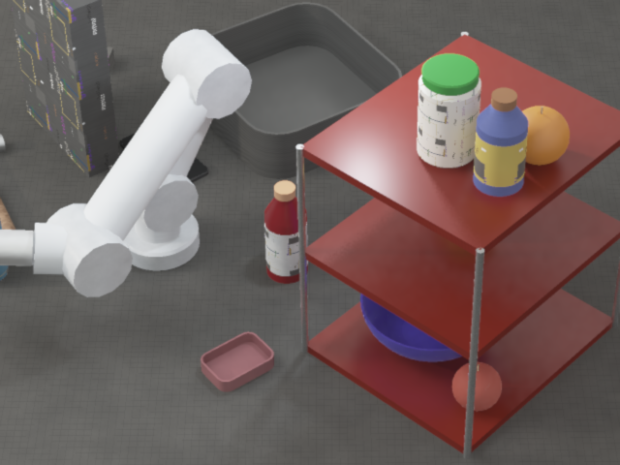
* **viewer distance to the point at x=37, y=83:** 2.8 meters
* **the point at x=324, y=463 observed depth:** 2.3 meters
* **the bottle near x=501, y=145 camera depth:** 2.1 meters
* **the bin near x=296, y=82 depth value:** 2.9 meters
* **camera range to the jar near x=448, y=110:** 2.1 meters
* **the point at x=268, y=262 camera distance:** 2.6 meters
